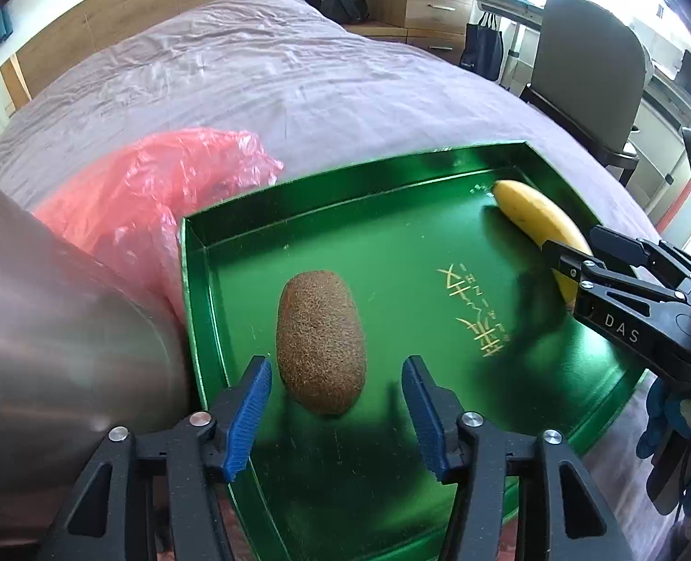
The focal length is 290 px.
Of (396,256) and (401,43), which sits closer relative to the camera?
(396,256)

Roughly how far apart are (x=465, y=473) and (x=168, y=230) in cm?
18.8

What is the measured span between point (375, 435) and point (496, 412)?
6.8cm

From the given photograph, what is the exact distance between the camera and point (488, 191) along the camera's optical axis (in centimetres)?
21.6

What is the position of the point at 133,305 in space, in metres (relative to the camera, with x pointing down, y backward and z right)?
(0.010, -0.102, -0.092)

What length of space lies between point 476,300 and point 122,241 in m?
0.230

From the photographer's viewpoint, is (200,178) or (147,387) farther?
(200,178)

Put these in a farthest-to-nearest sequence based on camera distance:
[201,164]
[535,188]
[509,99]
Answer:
1. [509,99]
2. [535,188]
3. [201,164]

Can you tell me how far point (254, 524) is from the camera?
8.7 cm

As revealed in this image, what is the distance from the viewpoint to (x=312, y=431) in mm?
130

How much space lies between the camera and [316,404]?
11.5cm

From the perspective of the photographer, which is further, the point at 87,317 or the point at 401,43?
the point at 401,43

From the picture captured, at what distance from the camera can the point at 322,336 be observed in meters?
0.123

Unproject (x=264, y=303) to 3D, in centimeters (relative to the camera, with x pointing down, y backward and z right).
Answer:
(1.3, -16.7, -4.8)

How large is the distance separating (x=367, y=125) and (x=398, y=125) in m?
0.031

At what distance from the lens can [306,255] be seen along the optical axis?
0.183 meters

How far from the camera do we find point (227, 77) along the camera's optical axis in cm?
35.9

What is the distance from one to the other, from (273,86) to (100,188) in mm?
269

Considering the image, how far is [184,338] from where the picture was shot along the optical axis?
129 mm

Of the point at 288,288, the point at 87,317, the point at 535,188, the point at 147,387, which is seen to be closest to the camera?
the point at 87,317

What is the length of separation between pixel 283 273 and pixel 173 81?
52.1 centimetres

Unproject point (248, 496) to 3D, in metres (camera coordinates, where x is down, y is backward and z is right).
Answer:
(0.096, -0.099, -0.043)

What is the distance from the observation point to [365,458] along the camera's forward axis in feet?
0.404
